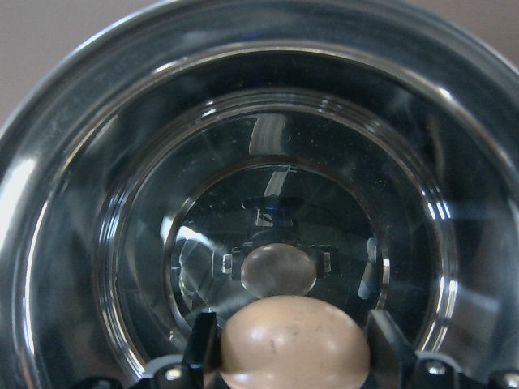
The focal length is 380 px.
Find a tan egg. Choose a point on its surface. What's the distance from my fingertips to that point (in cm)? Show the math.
Where the fingertips would meet: at (290, 330), depth ≈ 16.0 cm
Tan egg: at (285, 342), depth ≈ 13.4 cm
Ahead = object depth − fingertip depth = 13.4 − 16.0 = -2.6 cm
Right of the fingertips ≈ -0.4 cm
Down from the fingertips ≈ -0.5 cm
Straight-line distance = √(ahead² + right² + down²) = √((-2.6)² + (-0.4)² + (-0.5)²) = 2.7 cm
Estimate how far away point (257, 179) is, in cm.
22.0
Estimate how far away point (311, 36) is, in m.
0.157
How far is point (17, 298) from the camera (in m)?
0.148
